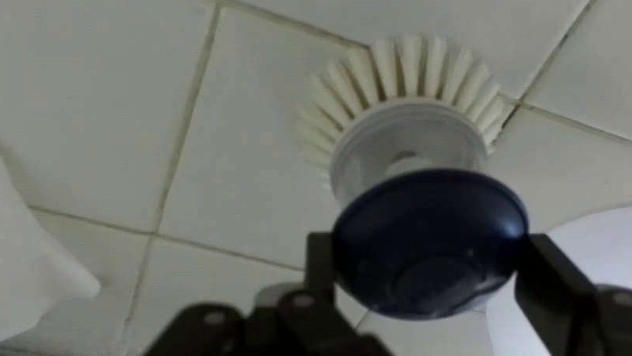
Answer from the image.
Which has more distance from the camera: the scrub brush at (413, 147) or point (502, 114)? Point (502, 114).
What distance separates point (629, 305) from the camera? Roughly 12.0 cm.
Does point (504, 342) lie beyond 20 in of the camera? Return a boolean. False
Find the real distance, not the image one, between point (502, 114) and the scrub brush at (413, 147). Roughly 5.2 cm.
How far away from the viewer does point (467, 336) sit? Roughly 30.2 cm.
